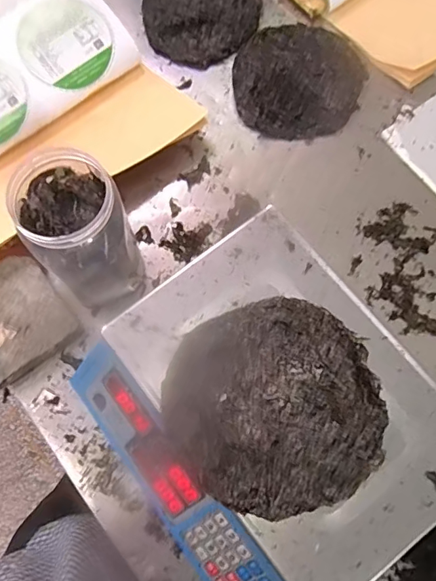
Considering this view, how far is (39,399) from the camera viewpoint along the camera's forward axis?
645 millimetres

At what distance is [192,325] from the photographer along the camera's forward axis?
0.488 m

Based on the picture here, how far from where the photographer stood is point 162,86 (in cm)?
80.1

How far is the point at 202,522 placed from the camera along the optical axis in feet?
1.585

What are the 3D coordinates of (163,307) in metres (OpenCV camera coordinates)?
(-0.056, 0.018, 0.494)

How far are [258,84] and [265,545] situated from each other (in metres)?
0.663

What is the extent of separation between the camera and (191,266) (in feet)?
1.670

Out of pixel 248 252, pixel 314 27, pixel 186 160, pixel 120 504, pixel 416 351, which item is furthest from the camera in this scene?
pixel 314 27

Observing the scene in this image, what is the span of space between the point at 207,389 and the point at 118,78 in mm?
568

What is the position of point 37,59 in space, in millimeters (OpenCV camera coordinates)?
(-277, -353, 750)

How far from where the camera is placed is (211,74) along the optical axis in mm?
819

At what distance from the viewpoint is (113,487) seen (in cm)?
61.7

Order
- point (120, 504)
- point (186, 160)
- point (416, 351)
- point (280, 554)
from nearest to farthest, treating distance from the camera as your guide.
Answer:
point (280, 554), point (120, 504), point (416, 351), point (186, 160)

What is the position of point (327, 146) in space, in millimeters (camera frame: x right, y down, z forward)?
(171, -225, 780)

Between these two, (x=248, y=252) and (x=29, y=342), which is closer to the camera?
(x=248, y=252)

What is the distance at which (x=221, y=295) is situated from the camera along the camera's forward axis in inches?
19.63

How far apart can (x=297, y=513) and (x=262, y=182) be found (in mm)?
494

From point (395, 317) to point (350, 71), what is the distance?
0.406 m

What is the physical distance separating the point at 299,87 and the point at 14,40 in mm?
446

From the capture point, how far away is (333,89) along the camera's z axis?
2.598 ft

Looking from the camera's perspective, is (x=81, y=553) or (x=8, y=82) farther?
(x=8, y=82)

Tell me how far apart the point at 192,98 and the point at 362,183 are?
12.01 inches

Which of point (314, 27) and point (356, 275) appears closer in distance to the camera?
point (356, 275)
